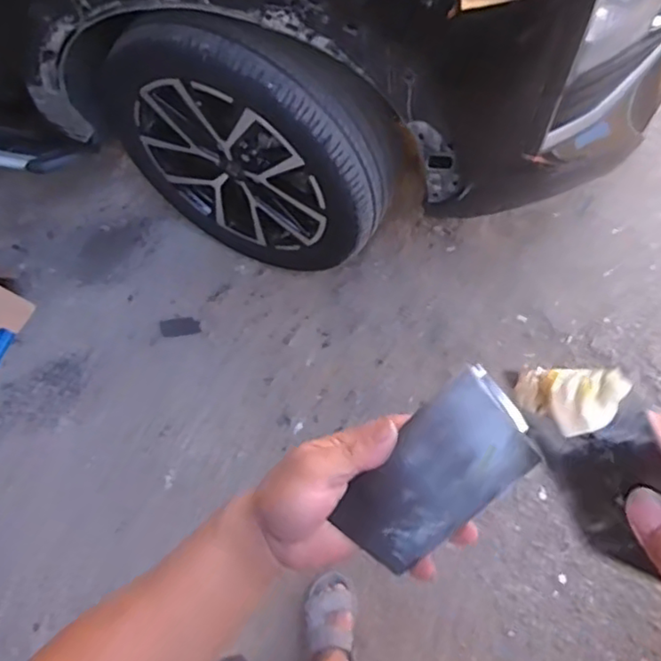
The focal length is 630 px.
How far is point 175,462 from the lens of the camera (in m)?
1.552

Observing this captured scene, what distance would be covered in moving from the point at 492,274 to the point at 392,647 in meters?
0.983

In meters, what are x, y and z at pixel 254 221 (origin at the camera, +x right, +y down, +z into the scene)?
(-0.200, -0.286, 1.665)

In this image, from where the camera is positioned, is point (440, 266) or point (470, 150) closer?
point (470, 150)

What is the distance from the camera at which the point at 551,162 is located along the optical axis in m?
1.298

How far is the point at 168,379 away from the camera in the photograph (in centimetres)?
165.4

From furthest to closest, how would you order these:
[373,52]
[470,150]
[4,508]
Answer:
1. [4,508]
2. [470,150]
3. [373,52]

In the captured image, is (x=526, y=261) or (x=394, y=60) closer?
(x=394, y=60)

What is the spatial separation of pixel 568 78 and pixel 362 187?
0.449 m

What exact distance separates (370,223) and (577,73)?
0.535m

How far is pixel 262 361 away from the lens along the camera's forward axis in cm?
168.1

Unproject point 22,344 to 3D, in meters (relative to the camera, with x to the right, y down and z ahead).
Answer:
(-0.836, 0.037, 1.720)

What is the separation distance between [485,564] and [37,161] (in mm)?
1558

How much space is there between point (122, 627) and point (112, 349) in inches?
55.19

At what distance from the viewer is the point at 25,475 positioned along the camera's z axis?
1526 mm

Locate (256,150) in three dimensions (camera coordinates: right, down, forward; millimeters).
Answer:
(-172, -417, 1469)

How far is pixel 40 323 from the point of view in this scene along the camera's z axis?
1.755 meters

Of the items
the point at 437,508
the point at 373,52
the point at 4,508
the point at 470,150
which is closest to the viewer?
the point at 437,508

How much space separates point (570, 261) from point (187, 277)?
1.092m

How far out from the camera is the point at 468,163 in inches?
52.02

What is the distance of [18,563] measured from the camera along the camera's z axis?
4.698ft

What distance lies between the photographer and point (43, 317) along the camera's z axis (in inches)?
69.60
